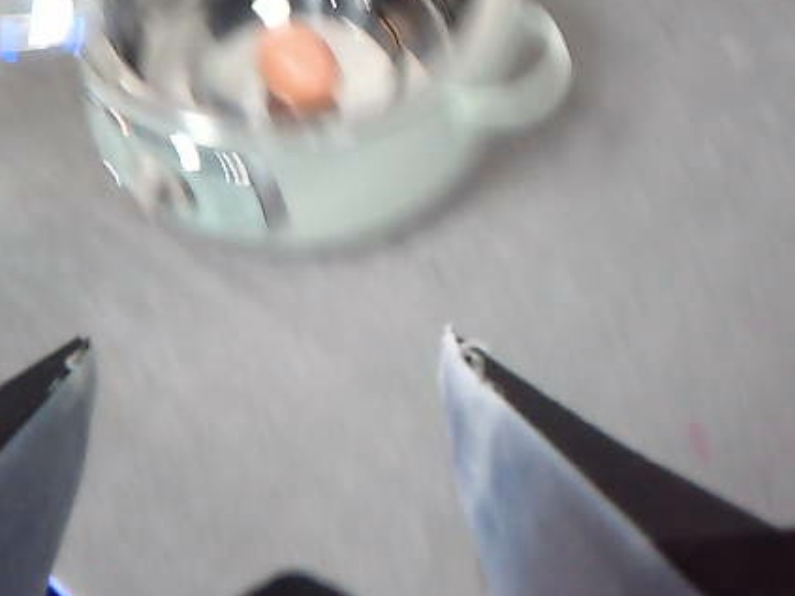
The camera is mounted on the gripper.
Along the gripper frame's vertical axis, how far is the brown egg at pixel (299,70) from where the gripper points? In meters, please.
Shift 0.037 meters down.
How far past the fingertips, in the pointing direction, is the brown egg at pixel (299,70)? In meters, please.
Something like 0.374 meters.
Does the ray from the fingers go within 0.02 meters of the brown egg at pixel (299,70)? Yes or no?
no
